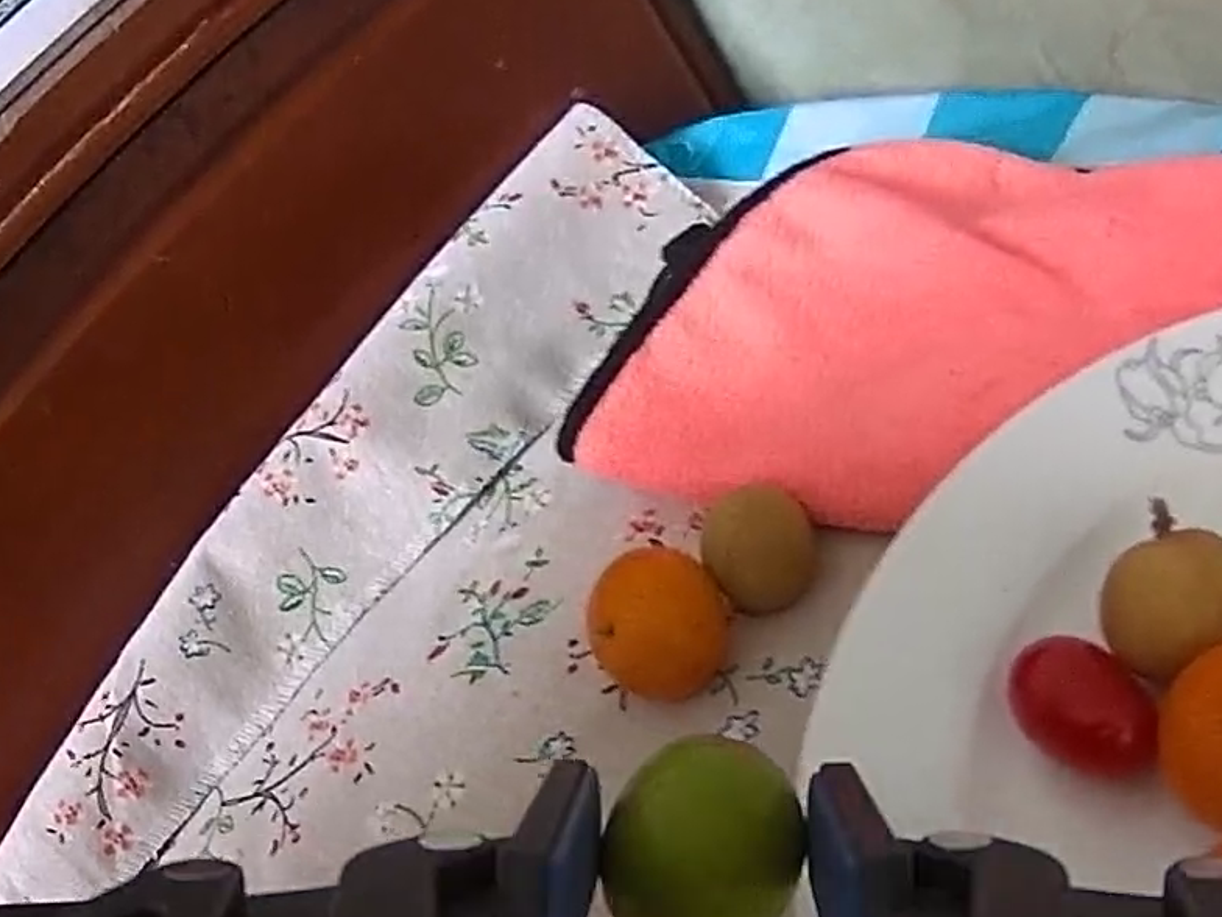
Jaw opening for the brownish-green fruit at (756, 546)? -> 0.026 metres.
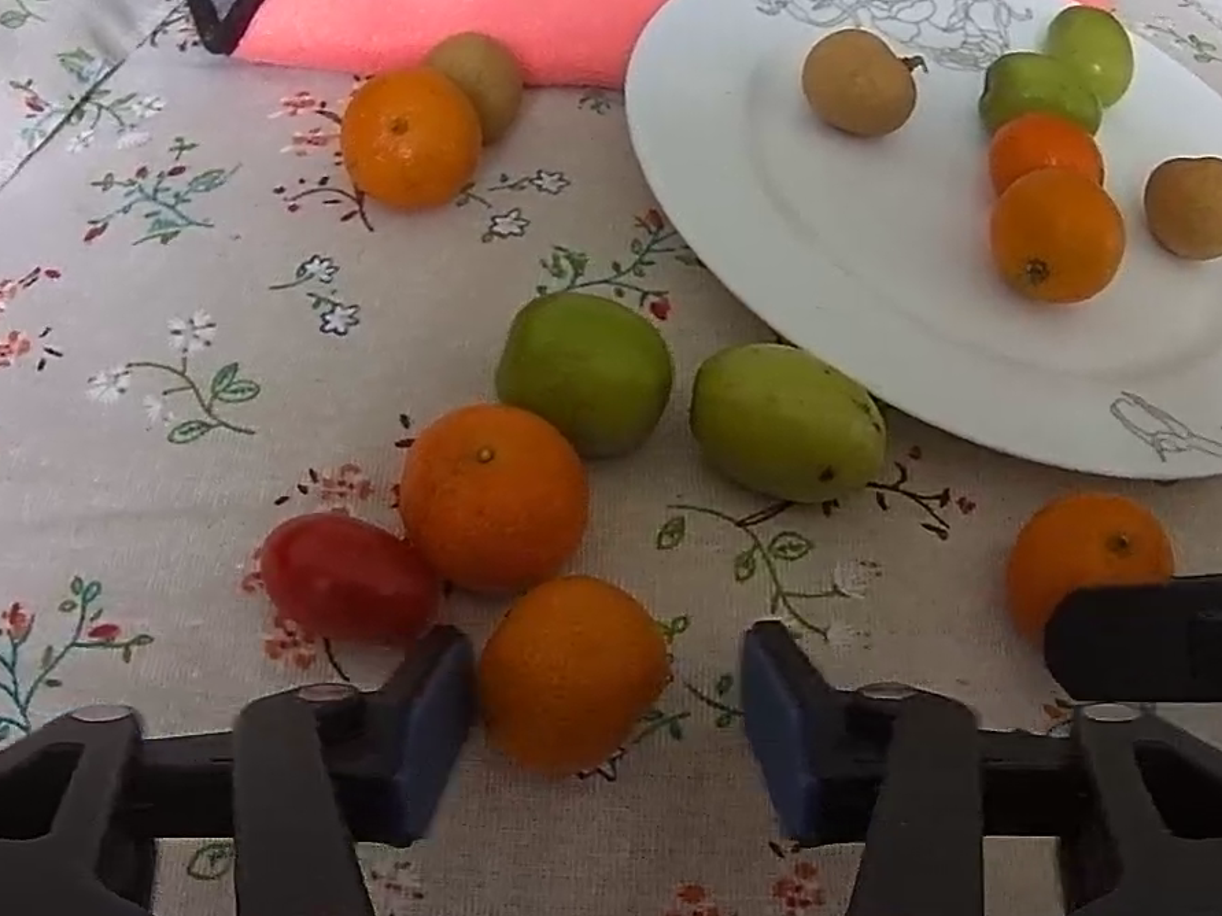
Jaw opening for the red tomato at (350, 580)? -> 0.021 metres.
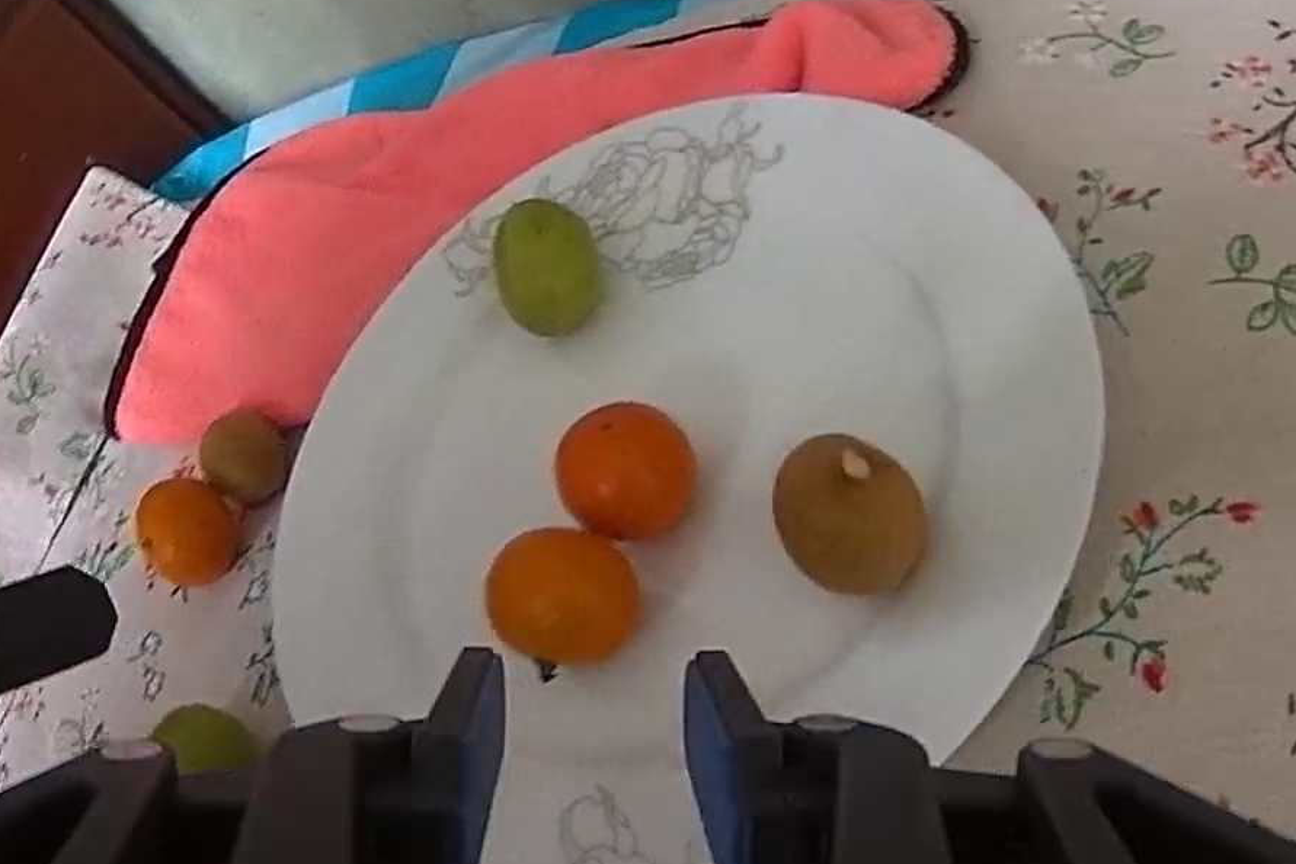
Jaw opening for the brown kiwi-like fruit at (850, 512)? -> 0.029 metres.
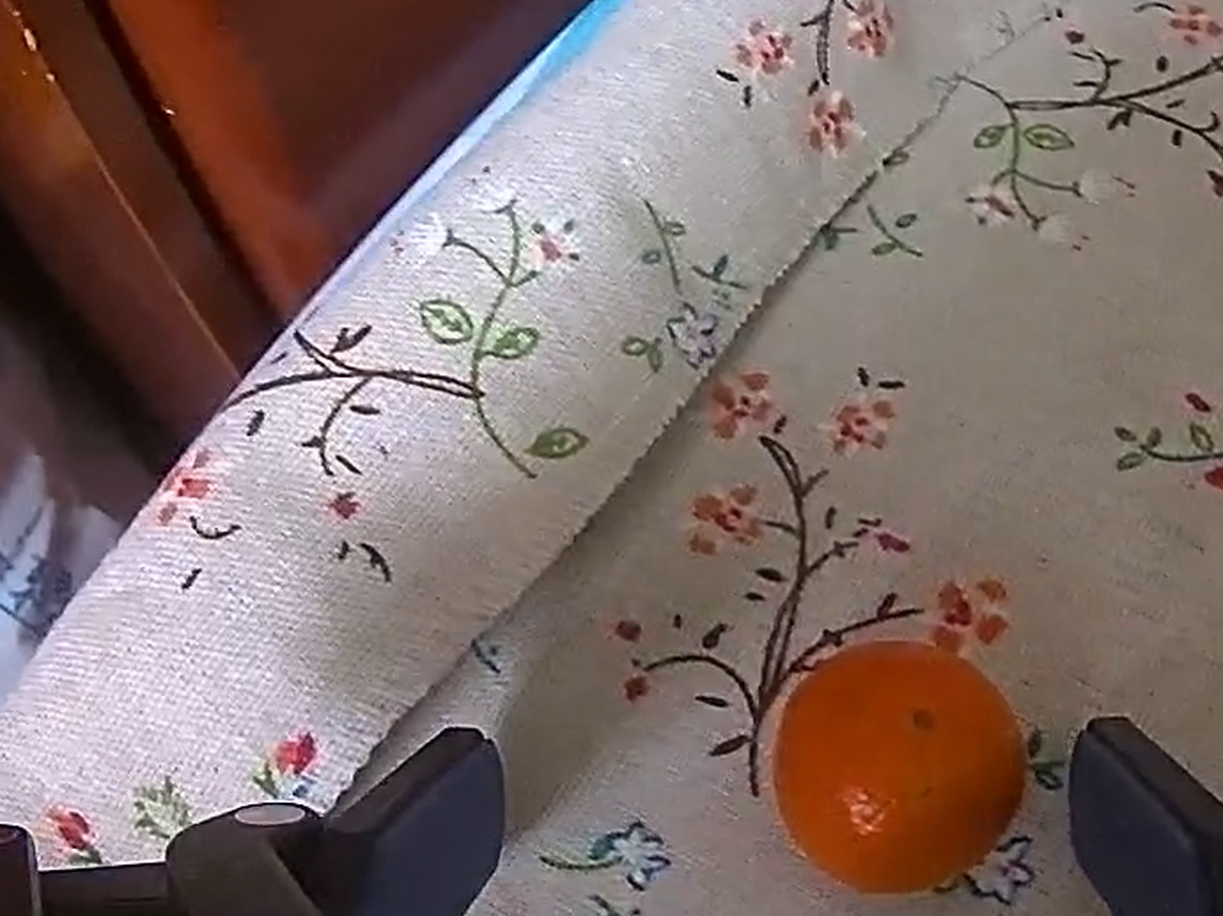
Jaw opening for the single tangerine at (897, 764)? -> 0.031 metres.
